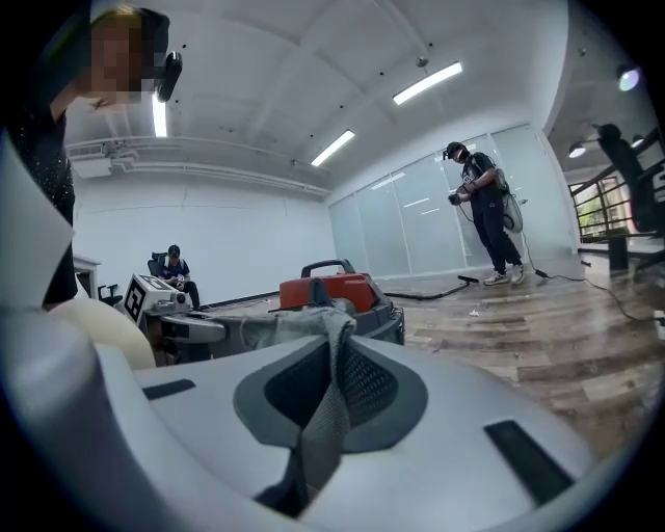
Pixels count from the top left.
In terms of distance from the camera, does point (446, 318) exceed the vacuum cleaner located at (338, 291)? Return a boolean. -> true
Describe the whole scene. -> A wide fisheye view shows a bright room with white walls, ceiling strip lights and a wood-look floor. One person stands near frosted glass panels, another sits by the far wall, and a third is close to the camera on the left with a blurred face. A red and dark grey machine with a handle sits in the middle, behind a pale grey gripper with a grey cloth-like strip in it.
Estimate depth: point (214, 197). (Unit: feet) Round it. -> 10 ft
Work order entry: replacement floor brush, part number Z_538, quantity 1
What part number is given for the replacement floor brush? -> The part number is Z_538.
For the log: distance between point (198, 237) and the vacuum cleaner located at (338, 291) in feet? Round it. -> 13 ft
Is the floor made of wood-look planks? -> Yes, it is.
